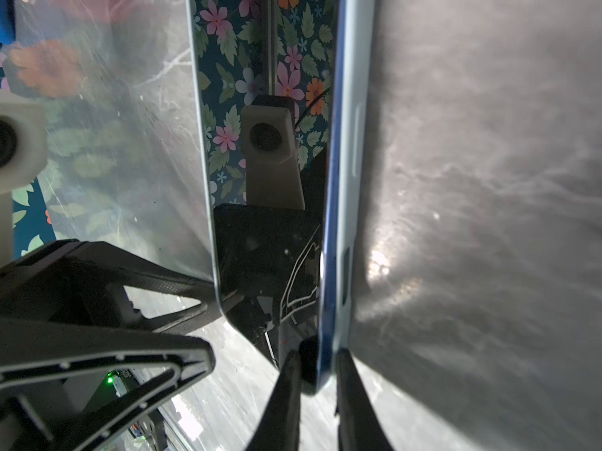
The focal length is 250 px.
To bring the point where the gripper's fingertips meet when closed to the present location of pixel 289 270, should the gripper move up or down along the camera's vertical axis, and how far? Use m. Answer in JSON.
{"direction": "up", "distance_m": 0.030}

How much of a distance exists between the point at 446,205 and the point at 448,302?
0.089 ft

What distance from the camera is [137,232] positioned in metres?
0.215

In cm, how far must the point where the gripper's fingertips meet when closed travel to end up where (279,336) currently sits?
2.3

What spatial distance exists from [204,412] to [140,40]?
10.20 inches

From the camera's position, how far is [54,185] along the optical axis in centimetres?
37.1

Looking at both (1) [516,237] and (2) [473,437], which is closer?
(1) [516,237]

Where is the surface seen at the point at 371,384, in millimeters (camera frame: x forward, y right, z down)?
(99, 28, 58)

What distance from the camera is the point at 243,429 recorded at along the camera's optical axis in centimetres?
18.5

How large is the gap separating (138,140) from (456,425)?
21.3 cm

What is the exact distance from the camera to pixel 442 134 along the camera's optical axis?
0.061 meters

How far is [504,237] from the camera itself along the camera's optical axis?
59 mm

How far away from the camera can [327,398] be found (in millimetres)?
72

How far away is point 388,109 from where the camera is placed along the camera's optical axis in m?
0.068

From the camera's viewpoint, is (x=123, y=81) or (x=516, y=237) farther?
(x=123, y=81)

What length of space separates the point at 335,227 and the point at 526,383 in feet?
0.209

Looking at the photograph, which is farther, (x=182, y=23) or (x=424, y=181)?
(x=182, y=23)

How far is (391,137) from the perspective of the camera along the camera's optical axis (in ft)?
0.227

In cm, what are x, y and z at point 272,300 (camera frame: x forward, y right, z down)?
(11.2, -1.2, 3.1)

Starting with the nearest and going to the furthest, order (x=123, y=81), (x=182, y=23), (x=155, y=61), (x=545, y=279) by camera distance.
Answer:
(x=545, y=279) < (x=182, y=23) < (x=155, y=61) < (x=123, y=81)

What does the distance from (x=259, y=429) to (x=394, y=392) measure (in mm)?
55

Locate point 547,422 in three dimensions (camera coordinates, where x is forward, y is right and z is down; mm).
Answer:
(64, 65, 49)

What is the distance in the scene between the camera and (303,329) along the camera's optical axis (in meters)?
0.106

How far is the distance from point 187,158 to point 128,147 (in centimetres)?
7.6

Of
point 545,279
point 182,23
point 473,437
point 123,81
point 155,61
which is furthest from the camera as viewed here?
point 123,81

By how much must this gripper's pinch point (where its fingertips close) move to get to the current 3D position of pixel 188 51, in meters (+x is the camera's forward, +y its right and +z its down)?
(0.019, -0.056, -0.122)

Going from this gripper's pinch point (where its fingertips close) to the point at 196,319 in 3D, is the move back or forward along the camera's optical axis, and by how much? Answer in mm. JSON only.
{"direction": "forward", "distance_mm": 51}
